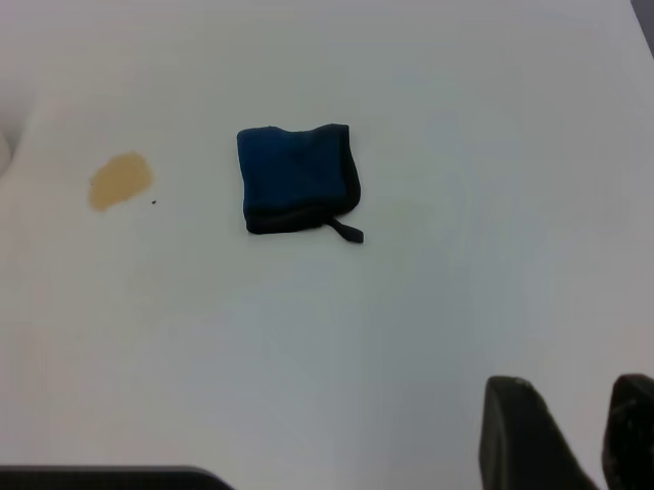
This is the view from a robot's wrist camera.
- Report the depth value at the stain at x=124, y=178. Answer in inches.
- 23.9in
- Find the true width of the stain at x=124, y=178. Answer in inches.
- 2.4in
